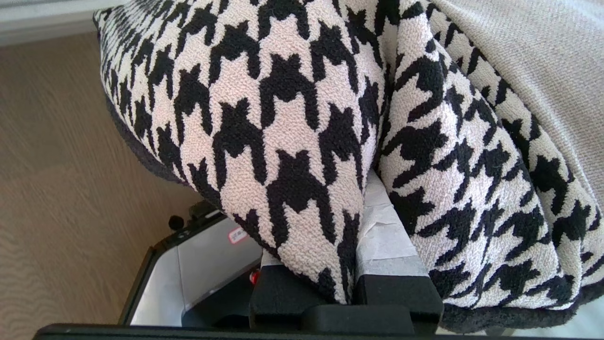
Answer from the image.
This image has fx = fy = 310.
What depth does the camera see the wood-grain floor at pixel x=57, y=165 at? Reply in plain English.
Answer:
22.5 inches from the camera.
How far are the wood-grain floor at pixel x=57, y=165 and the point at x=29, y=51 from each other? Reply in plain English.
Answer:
Roughly 7.8 inches in a straight line.
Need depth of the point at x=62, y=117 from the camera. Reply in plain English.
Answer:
I'd say 21.7 inches.
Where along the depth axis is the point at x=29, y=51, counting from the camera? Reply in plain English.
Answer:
I'd say 20.7 inches.
